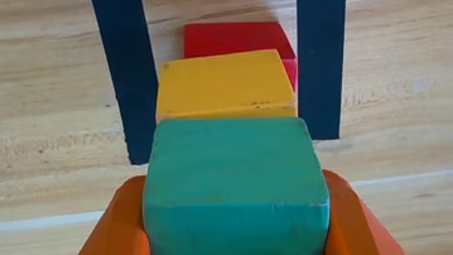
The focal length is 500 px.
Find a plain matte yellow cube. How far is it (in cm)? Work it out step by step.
Position in the image: (235, 85)
Opposite edges: (159, 86), (289, 82)
Size in pixels = √((289 − 159)² + (86 − 82)²) = 130 px
True size ≈ 4.0 cm
Distance = focal length × true size / size in pixels = 500 × 4.0 / 130 = 15.4 cm
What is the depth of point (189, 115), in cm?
14.0
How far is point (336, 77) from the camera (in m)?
0.221
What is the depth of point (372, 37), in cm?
21.1
